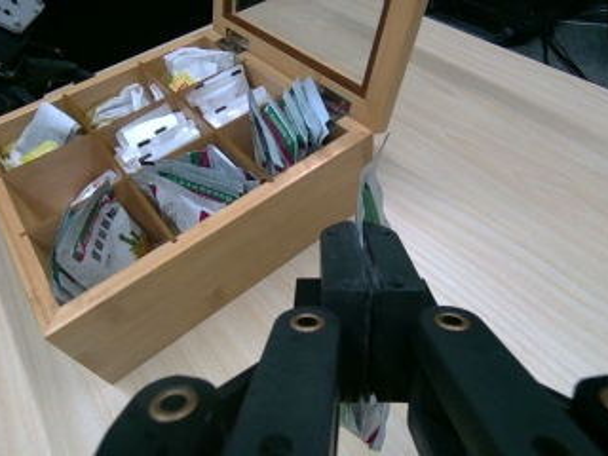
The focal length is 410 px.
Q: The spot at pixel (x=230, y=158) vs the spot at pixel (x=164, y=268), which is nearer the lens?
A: The spot at pixel (x=164, y=268) is in front.
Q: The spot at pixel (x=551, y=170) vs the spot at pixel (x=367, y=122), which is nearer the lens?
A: The spot at pixel (x=367, y=122) is in front.
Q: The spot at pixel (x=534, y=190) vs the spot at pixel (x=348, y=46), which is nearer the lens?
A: The spot at pixel (x=534, y=190) is in front.
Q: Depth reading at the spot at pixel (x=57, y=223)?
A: About 10.5 inches from the camera.
